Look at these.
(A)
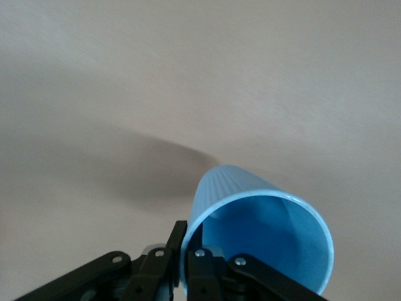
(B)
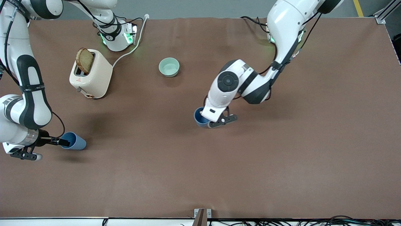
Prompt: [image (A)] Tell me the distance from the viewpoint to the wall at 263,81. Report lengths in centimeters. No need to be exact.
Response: 25 centimetres.

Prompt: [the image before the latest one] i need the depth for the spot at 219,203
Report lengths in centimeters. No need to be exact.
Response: 11 centimetres.

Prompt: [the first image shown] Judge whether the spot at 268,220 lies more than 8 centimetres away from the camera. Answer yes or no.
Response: Yes.

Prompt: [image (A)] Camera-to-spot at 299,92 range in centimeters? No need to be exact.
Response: 26 centimetres.

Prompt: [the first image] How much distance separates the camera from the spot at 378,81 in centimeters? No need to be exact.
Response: 27 centimetres.

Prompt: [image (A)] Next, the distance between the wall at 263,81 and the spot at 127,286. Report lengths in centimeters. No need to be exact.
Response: 23 centimetres.

